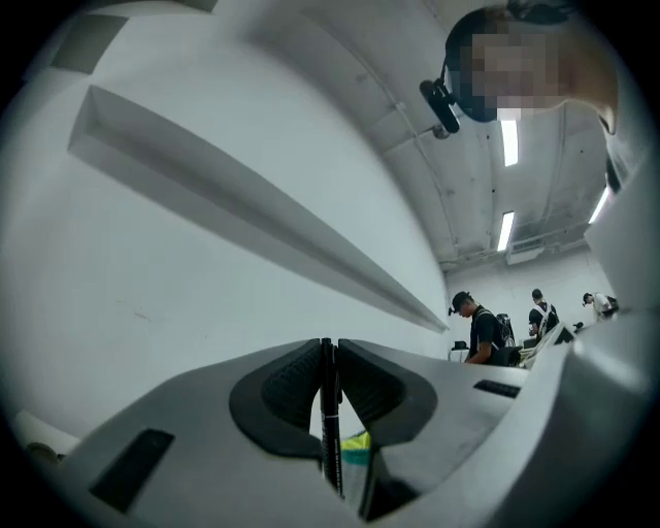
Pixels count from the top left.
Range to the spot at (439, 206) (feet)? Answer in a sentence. That's 7 ft.
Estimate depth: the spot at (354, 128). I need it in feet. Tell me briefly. Around 4 ft.
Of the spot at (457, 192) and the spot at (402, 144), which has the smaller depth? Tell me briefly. Closer: the spot at (402, 144)
